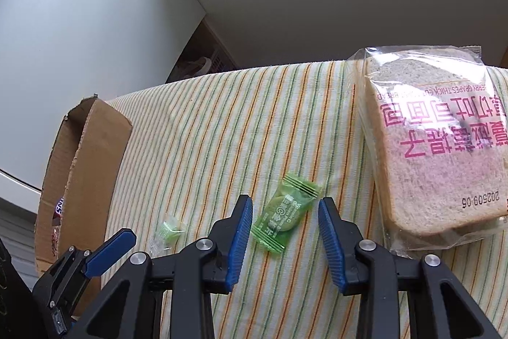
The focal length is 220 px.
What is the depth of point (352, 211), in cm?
11.9
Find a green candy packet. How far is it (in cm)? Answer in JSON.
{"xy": [285, 218], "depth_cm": 12.4}
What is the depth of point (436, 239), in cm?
6.9
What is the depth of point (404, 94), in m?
0.10
